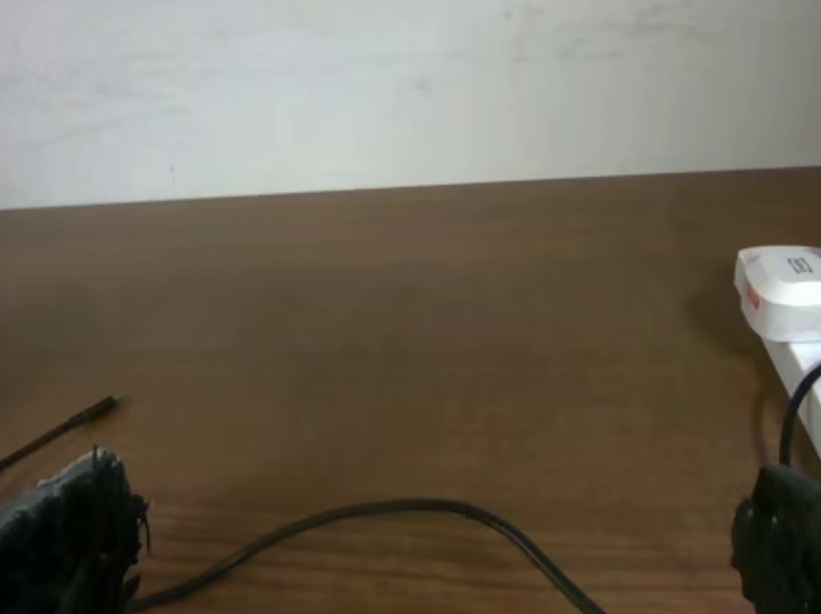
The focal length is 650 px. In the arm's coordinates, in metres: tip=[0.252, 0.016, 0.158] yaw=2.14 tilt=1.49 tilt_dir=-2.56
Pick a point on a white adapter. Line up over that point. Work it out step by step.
White adapter: at (814, 299)
Where the gripper would land: below the image
Gap right in the image ≈ 0.175 m
Gap up in the image ≈ 0.211 m
Image right, in the arm's axes = (cos(yaw), sin(yaw)) = (cos(2.14), sin(2.14)) = (-0.539, 0.842)
Image up, in the arm's axes = (-sin(yaw), cos(yaw)) = (-0.842, -0.539)
Move = gap right × image right + gap up × image up = 0.175 × (-0.539, 0.842) + 0.211 × (-0.842, -0.539) = (-0.272, 0.034) m
New position = tip + move = (0.252, 0.016) + (-0.272, 0.034) = (-0.020, 0.050) m
Distance to move = √((-0.272)² + 0.034²) = 0.274 m
Lined up already (within 0.02 m)? 0.274 ≥ 0.02, so no
